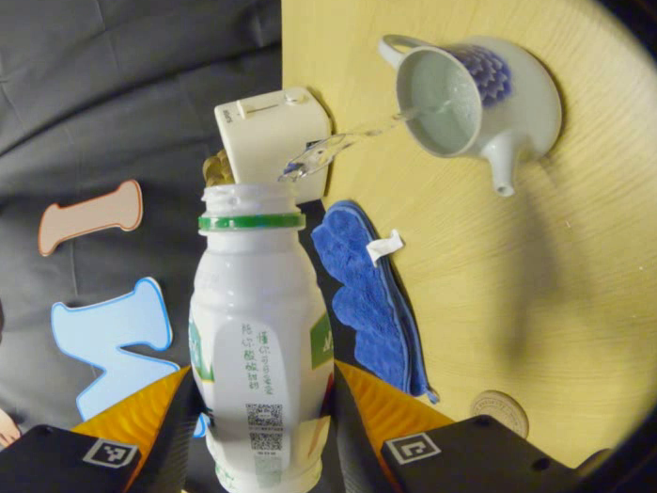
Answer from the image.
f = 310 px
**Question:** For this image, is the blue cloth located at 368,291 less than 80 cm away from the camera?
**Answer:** yes

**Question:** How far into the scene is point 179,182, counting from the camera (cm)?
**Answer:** 55.2 cm

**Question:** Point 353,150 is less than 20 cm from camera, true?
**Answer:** no

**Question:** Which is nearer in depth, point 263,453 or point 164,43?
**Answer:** point 263,453

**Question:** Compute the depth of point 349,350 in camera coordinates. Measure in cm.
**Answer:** 51.8 cm

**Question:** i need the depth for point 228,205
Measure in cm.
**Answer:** 9.0 cm

